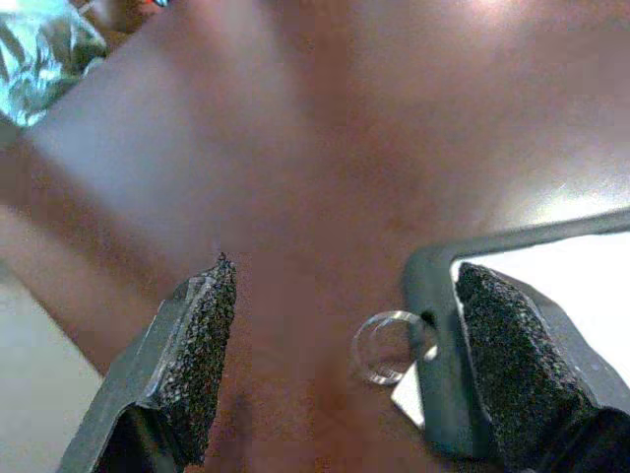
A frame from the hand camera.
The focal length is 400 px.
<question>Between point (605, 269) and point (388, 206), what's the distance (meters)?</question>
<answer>0.073 meters.</answer>
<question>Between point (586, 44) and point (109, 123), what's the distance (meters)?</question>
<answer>0.297 meters.</answer>
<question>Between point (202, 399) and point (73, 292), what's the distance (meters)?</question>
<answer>0.146 meters.</answer>
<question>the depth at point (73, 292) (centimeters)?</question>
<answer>19.1 centimeters.</answer>
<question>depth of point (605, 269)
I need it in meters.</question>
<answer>0.114 meters.</answer>
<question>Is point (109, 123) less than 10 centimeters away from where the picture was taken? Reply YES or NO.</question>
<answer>NO.</answer>
